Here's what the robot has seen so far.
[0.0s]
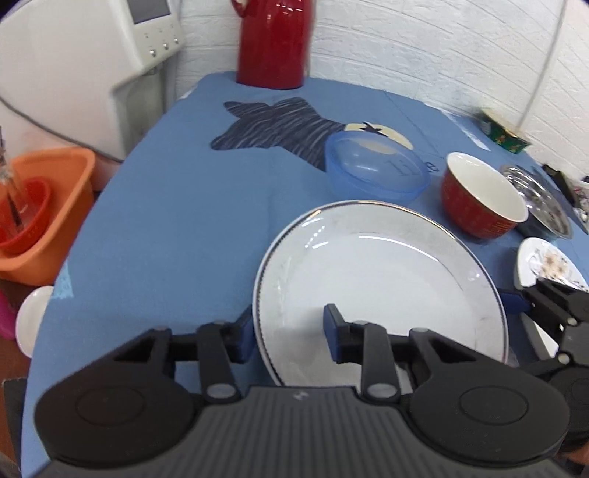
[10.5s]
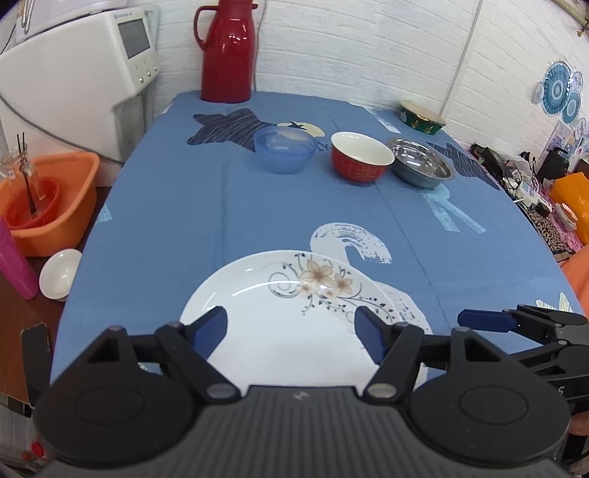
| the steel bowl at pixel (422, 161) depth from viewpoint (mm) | 509 |
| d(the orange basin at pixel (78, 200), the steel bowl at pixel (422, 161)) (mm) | 690 |
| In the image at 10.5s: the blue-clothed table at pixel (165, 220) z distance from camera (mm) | 310 |
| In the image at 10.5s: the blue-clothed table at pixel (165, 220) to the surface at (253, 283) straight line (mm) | 156 |
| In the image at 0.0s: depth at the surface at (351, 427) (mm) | 47 |
